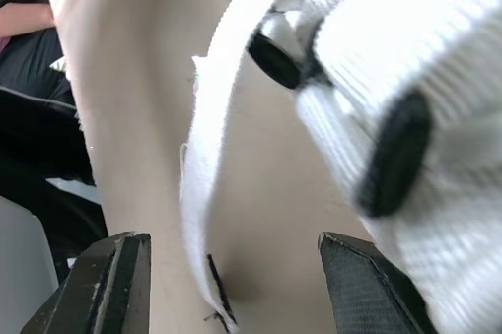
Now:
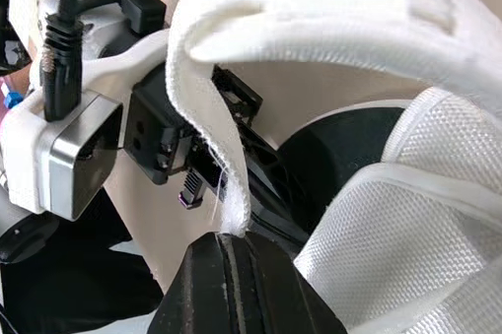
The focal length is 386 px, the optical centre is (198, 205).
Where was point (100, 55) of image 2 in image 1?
out of view
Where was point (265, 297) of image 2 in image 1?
on the gripper
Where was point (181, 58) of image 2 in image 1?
moved
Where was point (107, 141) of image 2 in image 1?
out of view
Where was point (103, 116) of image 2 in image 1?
out of view
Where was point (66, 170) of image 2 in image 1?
out of view
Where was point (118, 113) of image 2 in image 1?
out of view
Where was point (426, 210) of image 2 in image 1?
out of view
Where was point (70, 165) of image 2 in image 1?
out of view
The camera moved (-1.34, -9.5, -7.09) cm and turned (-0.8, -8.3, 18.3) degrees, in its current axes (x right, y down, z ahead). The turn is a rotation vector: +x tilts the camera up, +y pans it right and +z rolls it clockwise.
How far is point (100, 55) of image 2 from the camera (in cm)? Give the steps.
In image 1: out of view, so can't triangulate
Depth ≈ 18.7 cm
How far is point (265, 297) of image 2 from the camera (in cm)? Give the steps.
In image 1: it moves with the camera, so can't triangulate
Depth ≈ 6.4 cm
